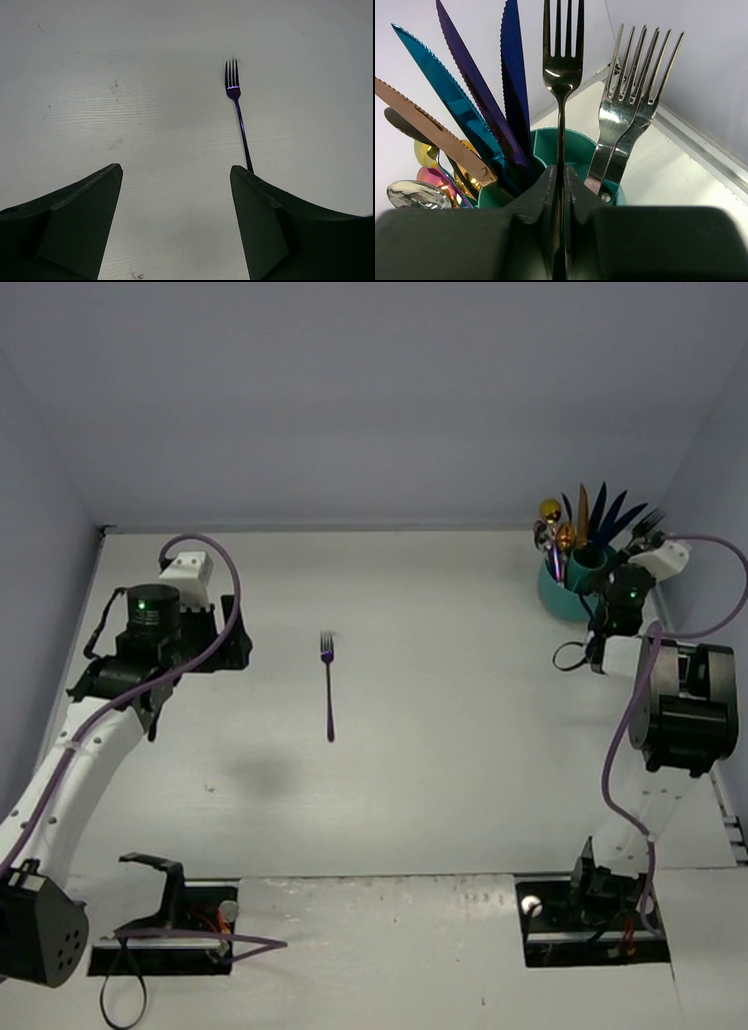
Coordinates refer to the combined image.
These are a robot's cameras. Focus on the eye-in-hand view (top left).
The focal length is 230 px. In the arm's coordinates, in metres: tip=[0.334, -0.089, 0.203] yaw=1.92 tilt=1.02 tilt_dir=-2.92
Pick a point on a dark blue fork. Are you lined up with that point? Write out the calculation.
Dark blue fork: pixel (235, 99)
Spot straight below the gripper: (155, 171)
Offset right in the picture ≈ 0.123 m
Offset up in the picture ≈ 0.114 m
Picture right, in the arm's axes = (cos(yaw), sin(yaw)) = (cos(1.92), sin(1.92)) = (-0.342, 0.940)
Picture up, in the arm's axes = (-sin(yaw), cos(yaw)) = (-0.940, -0.342)
Move = offset right · picture right + offset up · picture up = 0.123 · (-0.342, 0.940) + 0.114 · (-0.940, -0.342) = (-0.149, 0.077) m
Target = tip + move = (0.334, -0.089) + (-0.149, 0.077) = (0.185, -0.012) m
Length of the move = √((-0.149)² + 0.077²) = 0.168 m
Lined up (within 0.02 m)? 0.168 ≥ 0.02, so no
